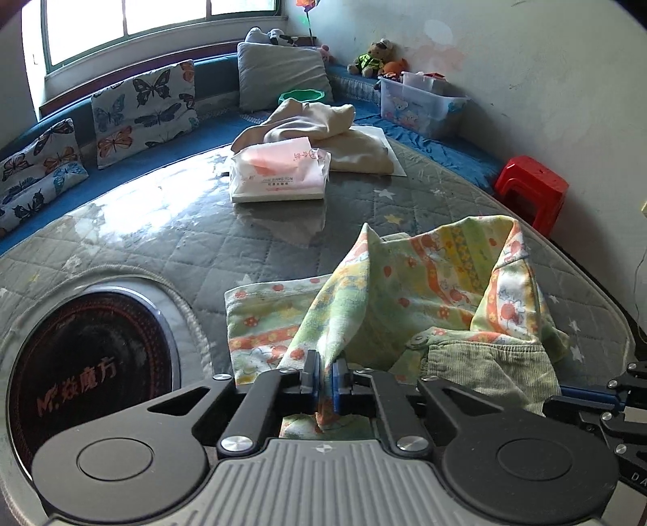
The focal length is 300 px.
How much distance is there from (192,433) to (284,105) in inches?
22.45

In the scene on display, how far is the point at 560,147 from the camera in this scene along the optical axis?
3.273 ft

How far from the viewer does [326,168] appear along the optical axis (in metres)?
0.362

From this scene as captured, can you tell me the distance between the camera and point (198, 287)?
286 mm

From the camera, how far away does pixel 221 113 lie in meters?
1.562

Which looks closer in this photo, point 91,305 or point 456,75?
point 91,305

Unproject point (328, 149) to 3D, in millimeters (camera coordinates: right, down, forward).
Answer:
(5, -214, 446)

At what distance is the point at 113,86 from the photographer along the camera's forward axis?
1.040 meters

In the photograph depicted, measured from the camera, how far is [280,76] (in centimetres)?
152.1

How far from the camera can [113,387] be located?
20.9cm

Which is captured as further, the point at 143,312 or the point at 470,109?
the point at 470,109

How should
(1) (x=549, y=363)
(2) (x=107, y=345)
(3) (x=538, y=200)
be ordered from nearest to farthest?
(1) (x=549, y=363) < (2) (x=107, y=345) < (3) (x=538, y=200)

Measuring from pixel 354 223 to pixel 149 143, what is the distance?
1509mm

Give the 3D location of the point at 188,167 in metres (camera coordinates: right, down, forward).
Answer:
(-0.234, -0.200, 0.450)

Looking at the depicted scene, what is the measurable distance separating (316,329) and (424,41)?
74.74 inches

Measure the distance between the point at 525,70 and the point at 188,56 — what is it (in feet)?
6.846

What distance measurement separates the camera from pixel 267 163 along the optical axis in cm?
35.1

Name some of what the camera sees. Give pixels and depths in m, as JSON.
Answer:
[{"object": "quilted grey table", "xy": [161, 242], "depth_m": 0.326}, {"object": "red stool", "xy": [530, 189], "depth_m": 0.995}, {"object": "round black cooktop", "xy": [84, 372], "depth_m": 0.213}, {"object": "tissue pack", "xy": [279, 172], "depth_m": 0.354}, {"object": "plastic bin", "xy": [420, 101], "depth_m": 1.258}]
